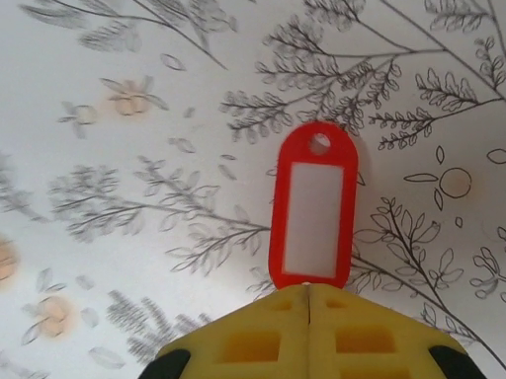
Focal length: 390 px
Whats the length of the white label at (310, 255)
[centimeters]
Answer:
3.1 cm
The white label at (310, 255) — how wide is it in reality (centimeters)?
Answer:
1.4 cm
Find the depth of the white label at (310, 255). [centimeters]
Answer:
10.9 cm
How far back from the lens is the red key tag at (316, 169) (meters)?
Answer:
0.108 m
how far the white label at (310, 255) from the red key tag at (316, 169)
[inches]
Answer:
1.0 in
